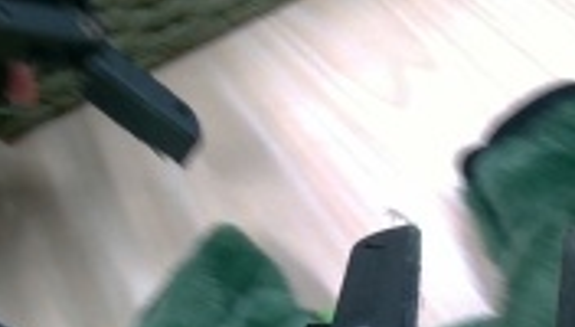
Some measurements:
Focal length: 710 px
Distance of the spot at (472, 263) from the lens, in inches?
8.7 in

whats closer to the camera the spot at (4, 273) or the spot at (40, 116)
The spot at (4, 273)

Between the spot at (472, 263) and the spot at (8, 279), how far is it, in inches?
6.8 in

Depth estimate for the spot at (8, 279), please. I need it in inches.
11.1 in

